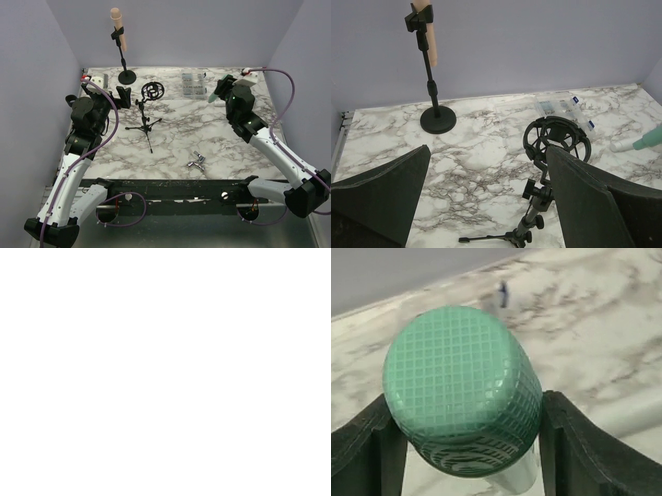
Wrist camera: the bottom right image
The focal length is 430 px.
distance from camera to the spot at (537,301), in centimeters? 56 cm.
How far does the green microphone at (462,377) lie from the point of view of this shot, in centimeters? 11 cm.
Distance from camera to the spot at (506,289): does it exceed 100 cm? No.
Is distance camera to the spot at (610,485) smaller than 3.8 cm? No.
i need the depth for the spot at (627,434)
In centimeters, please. 43 cm.
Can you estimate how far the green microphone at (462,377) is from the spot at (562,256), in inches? 20 in.
